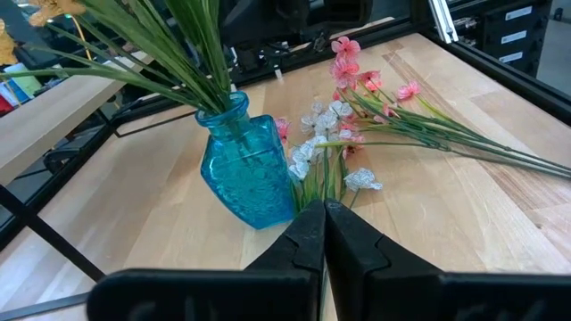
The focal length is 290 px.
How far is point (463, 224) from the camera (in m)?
0.23
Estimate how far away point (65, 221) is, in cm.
42.2
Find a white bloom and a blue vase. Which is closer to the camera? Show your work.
White bloom: pixel (359, 179), depth ≈ 28.4 cm
Blue vase: pixel (244, 164), depth ≈ 24.5 cm
Depths: 24.5 < 28.4
Closer to the camera: blue vase
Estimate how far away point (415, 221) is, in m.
0.24
